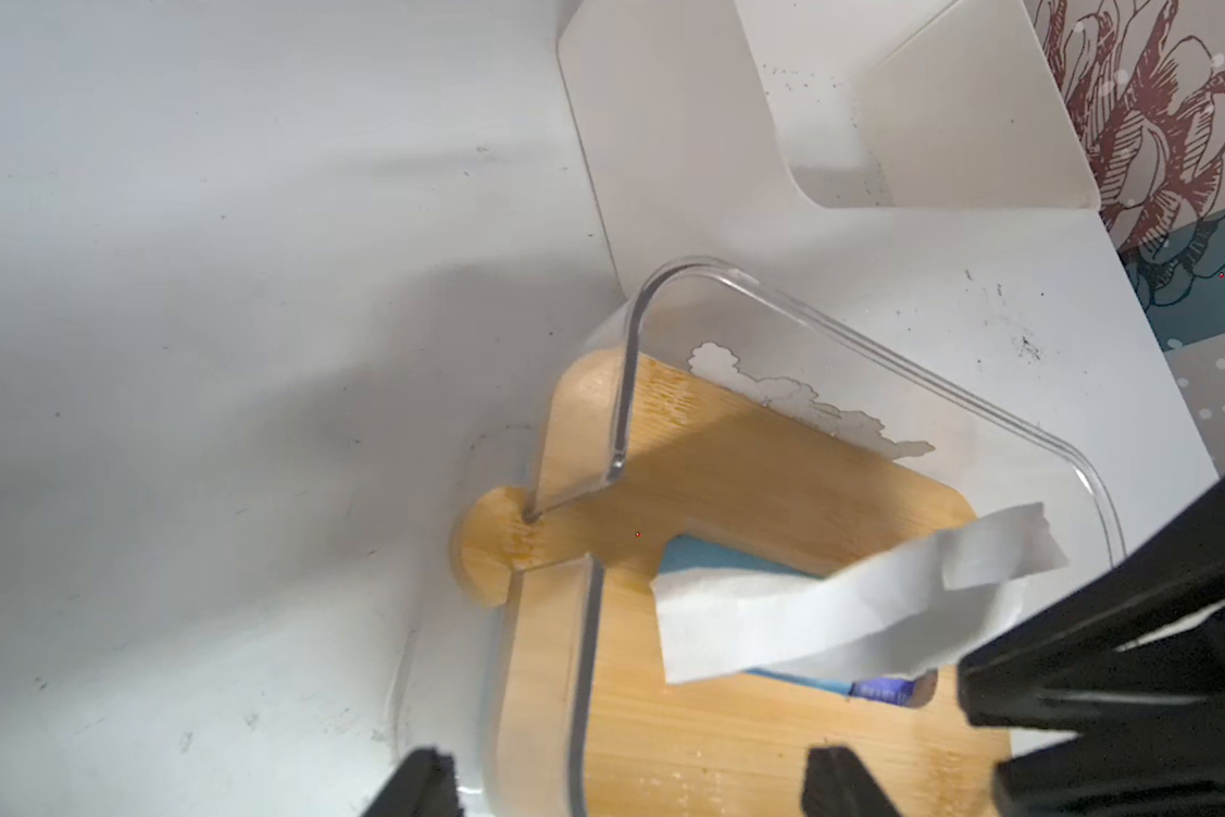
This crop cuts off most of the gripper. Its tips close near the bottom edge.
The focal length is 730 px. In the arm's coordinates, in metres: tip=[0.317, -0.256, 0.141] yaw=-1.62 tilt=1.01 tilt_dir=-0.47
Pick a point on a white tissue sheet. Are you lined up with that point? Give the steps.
White tissue sheet: pixel (878, 619)
Spot straight below the gripper: (371, 743)
Offset right in the image ≈ 0.068 m
Offset up in the image ≈ 0.023 m
Image right, in the arm's axes = (cos(yaw), sin(yaw)) = (cos(-1.62), sin(-1.62)) = (-0.049, -0.999)
Image up, in the arm's axes = (-sin(yaw), cos(yaw)) = (0.999, -0.049)
Move = offset right * image right + offset up * image up = 0.068 * (-0.049, -0.999) + 0.023 * (0.999, -0.049) = (0.020, -0.069) m
New position = tip + move = (0.317, -0.256) + (0.020, -0.069) = (0.337, -0.325) m
Distance to move = sqrt(0.020^2 + (-0.069)^2) = 0.072 m
Lined up (within 0.02 m)? 0.072 >= 0.02, so no
